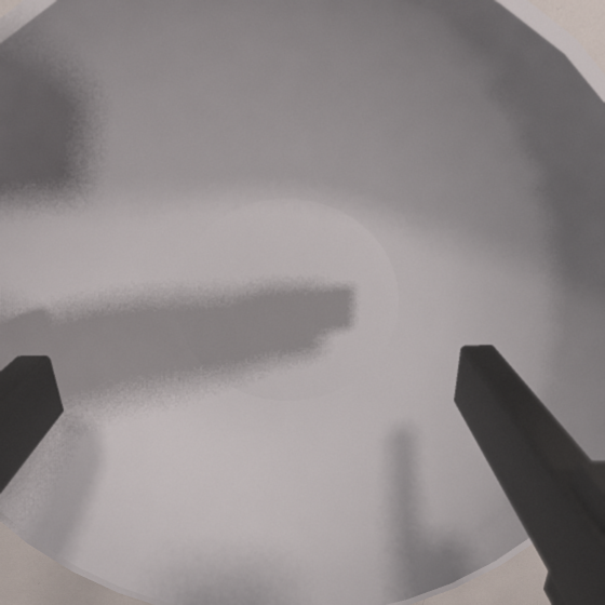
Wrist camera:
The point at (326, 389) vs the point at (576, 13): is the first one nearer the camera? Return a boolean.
false
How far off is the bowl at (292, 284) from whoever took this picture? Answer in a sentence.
The estimated depth of the bowl at (292, 284) from the camera is 161 mm.
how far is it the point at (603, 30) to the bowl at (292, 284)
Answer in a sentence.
The direct distance between the point at (603, 30) and the bowl at (292, 284) works out to 120 mm.
